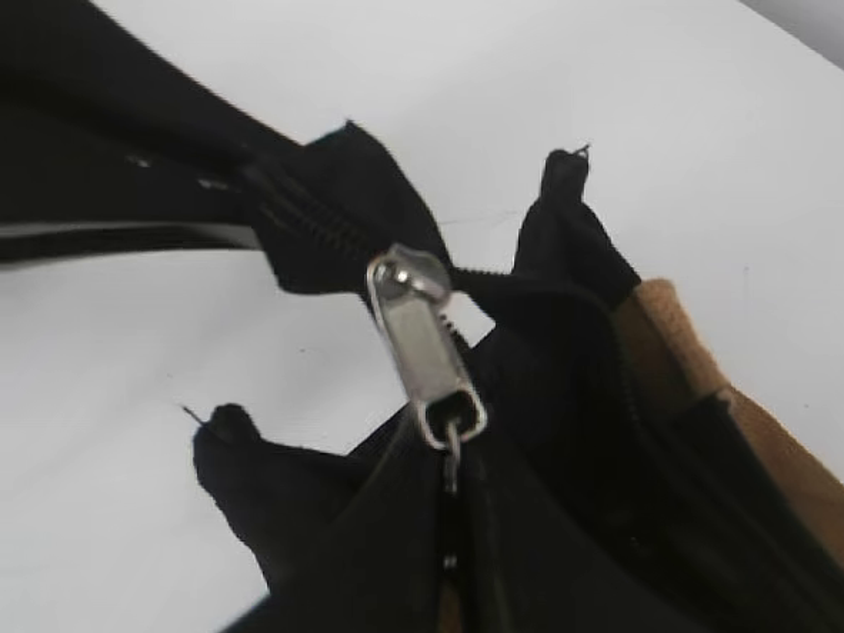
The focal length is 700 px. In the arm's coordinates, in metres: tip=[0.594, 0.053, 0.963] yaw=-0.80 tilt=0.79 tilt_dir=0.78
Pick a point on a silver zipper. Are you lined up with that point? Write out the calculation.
Silver zipper: at (424, 356)
Where the gripper would land, going straight down: (450, 533)
Offset right in the image ~ -0.004 m
Offset up in the image ~ 0.014 m
Image right, in the arm's axes = (cos(yaw), sin(yaw)) = (cos(-0.80), sin(-0.80)) = (0.697, -0.717)
Image up, in the arm's axes = (-sin(yaw), cos(yaw)) = (0.717, 0.697)
Move = offset right * image right + offset up * image up = -0.004 * (0.697, -0.717) + 0.014 * (0.717, 0.697) = (0.007, 0.013) m
Goal = tip + move = (0.594, 0.053) + (0.007, 0.013) = (0.601, 0.066) m
Distance to move = sqrt(0.007**2 + 0.013**2) = 0.015 m
Lined up (within 0.02 m)? 0.015 < 0.02, so yes
